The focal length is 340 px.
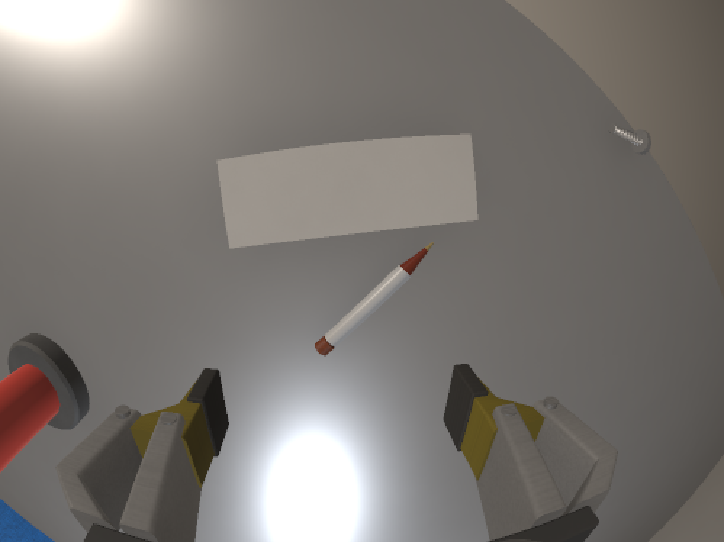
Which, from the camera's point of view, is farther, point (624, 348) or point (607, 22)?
point (607, 22)

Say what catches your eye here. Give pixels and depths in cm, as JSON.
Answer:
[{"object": "bolt", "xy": [639, 138], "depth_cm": 18.3}, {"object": "pen", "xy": [370, 303], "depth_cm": 19.3}, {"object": "block", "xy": [347, 189], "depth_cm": 15.9}]

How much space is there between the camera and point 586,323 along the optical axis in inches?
9.04

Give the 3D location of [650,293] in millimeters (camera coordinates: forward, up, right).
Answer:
(234, -25, 269)

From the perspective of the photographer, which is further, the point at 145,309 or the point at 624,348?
the point at 624,348

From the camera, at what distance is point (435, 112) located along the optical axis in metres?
0.18

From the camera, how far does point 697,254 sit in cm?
23.5

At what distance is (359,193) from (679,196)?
74.47 inches

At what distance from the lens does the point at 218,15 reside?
14.8cm

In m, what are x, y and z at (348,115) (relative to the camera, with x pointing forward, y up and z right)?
(0.174, 0.087, -0.006)

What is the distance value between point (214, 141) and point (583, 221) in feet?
0.82

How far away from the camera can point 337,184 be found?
15.8cm

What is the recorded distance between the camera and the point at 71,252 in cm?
17.3

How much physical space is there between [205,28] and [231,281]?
0.522ft

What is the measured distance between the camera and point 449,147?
15.9cm

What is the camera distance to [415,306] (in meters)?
0.21

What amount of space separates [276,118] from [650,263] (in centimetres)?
32.2
